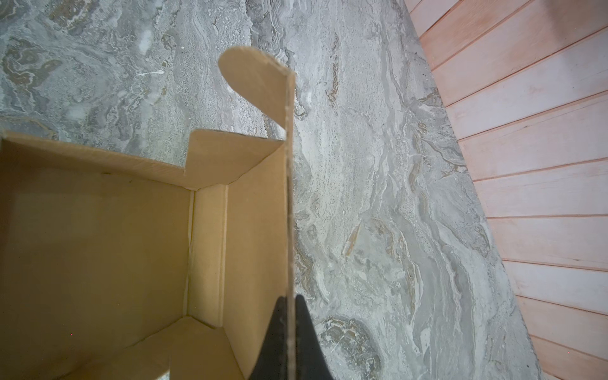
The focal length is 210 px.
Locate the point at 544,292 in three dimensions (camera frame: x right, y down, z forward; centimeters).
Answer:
(43.4, 16.8, 36.5)

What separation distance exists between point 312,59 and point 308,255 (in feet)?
0.914

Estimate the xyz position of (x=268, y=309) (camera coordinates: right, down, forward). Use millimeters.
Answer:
(-15, 71, 133)

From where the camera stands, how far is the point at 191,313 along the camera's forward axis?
0.216m

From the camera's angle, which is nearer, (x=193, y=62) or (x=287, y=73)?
(x=287, y=73)

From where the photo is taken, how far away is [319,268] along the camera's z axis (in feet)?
0.954

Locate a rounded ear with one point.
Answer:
(254, 86)

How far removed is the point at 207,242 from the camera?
21.7 cm

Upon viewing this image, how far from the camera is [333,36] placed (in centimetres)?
35.5

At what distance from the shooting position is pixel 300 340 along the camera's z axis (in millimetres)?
68

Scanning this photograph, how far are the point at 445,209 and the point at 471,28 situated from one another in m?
0.292

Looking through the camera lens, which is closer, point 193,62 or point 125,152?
point 125,152

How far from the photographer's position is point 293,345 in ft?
0.229

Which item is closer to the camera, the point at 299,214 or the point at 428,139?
the point at 299,214

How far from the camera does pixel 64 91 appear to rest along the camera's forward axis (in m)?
0.236

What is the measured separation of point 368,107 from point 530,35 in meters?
0.241

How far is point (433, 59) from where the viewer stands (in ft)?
1.371

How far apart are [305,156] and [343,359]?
0.261 metres
